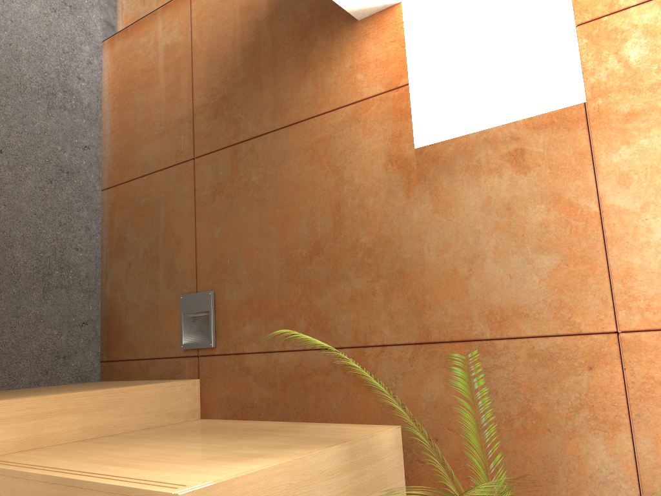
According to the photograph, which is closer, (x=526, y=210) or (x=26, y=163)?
(x=526, y=210)

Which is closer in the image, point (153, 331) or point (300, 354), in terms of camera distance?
point (300, 354)

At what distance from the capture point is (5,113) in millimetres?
2921

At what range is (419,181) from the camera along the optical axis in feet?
6.91

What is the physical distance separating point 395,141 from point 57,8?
2296 mm

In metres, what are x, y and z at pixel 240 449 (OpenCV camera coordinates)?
(-0.28, 0.62, 1.75)

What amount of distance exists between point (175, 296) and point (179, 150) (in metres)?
0.74

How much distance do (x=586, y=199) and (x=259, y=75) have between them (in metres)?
1.56

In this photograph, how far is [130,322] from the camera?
119 inches

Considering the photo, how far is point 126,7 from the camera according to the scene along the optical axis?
11.6 ft

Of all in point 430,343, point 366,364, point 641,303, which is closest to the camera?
point 641,303

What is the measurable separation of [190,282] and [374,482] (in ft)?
4.49

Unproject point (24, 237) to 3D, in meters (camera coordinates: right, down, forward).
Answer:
(-1.55, -0.05, 2.90)

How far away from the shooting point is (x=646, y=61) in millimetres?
1703

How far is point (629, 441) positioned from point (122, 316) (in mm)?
2439

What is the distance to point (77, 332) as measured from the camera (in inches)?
120

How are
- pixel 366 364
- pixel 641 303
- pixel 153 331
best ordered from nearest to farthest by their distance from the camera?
pixel 641 303 → pixel 366 364 → pixel 153 331

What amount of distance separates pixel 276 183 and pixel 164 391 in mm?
1031

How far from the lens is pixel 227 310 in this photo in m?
2.61

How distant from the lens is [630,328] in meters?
1.66

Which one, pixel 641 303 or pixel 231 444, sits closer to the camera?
pixel 641 303

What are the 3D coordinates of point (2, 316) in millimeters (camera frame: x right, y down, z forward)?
(-1582, 329, 2765)

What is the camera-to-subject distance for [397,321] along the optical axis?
210 centimetres
